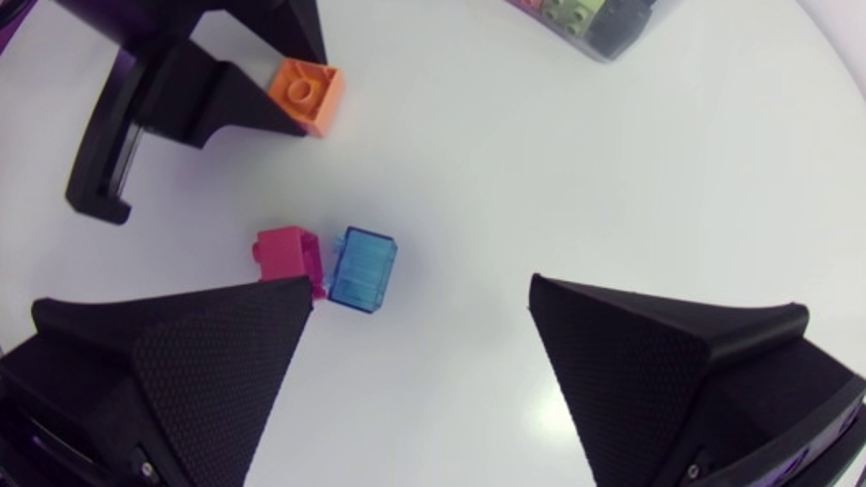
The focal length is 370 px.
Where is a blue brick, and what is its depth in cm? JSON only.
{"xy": [362, 272], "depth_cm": 14.3}
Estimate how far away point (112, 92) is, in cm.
8.3
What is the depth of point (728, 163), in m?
0.191
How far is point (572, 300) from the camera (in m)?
0.082
